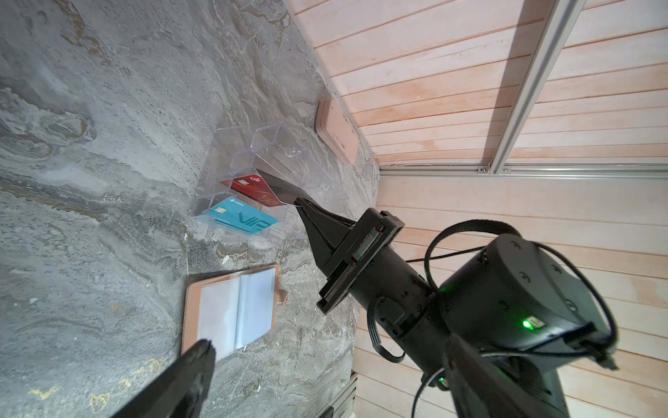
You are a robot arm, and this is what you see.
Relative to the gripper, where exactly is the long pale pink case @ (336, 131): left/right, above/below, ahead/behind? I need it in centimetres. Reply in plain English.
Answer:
1.7 cm to the right, 1.2 cm up and 43.4 cm forward, relative to the hand.
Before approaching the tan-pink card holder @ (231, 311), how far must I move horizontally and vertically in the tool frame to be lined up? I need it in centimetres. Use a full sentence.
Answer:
The gripper should go 12.5 cm to the left and 15.5 cm down.
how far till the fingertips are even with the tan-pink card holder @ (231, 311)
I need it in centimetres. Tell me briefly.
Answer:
15.6 cm along the approach axis.
